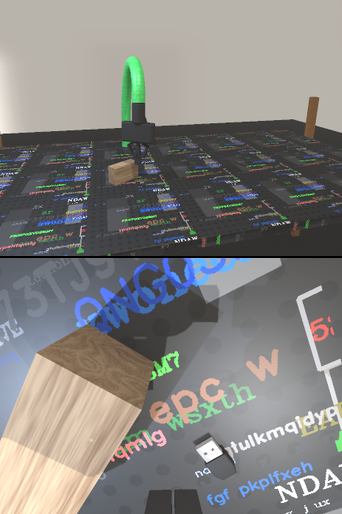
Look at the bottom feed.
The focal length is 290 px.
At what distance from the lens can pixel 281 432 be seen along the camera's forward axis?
0.574 ft

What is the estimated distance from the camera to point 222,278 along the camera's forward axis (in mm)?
145

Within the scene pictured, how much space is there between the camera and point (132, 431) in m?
0.178

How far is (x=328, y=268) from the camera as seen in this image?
0.142 m

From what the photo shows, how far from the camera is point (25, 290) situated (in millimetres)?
150

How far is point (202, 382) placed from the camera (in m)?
0.165

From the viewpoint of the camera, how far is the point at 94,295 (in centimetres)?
15.0

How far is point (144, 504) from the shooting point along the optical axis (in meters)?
0.199

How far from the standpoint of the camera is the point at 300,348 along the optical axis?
0.512ft

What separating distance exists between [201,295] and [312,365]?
0.238 ft

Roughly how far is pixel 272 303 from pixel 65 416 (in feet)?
0.371

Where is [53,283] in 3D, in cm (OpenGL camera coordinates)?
(-5.9, 5.1, -14.8)

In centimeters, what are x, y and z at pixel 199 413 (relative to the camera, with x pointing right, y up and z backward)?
(1.7, -1.7, -17.2)

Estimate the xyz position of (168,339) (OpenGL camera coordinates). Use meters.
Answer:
(-0.002, 0.025, -0.156)
